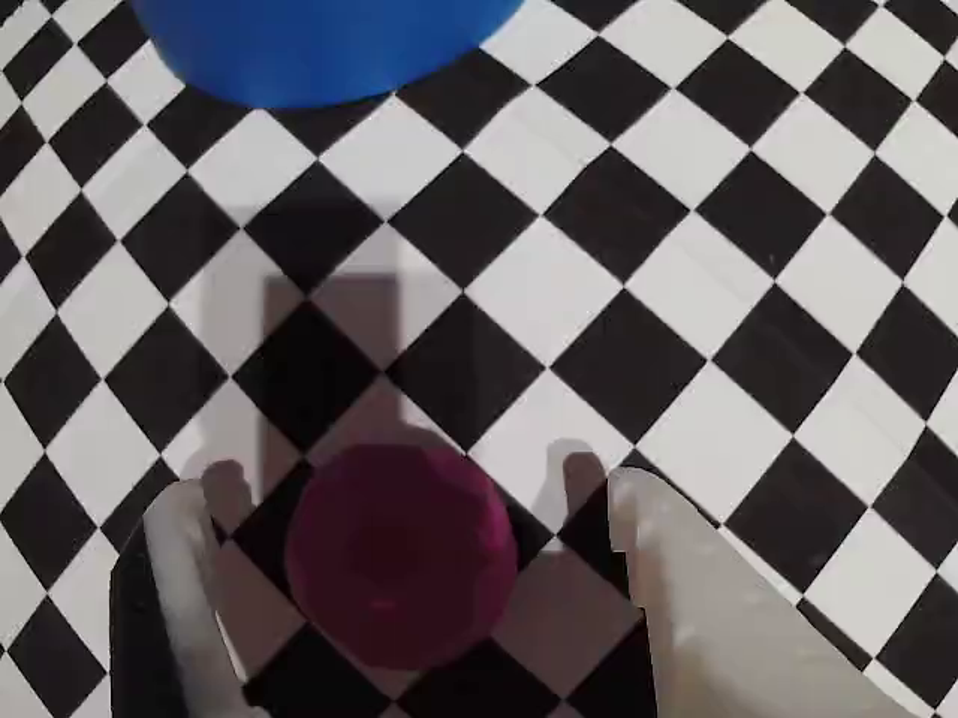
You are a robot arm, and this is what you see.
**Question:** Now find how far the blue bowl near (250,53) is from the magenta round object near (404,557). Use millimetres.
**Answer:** approx. 94 millimeters

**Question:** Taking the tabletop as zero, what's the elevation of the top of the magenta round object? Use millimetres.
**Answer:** approx. 30 millimeters

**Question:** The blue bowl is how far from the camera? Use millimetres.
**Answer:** approx. 132 millimeters

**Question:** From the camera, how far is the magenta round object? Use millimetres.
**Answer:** approx. 102 millimeters

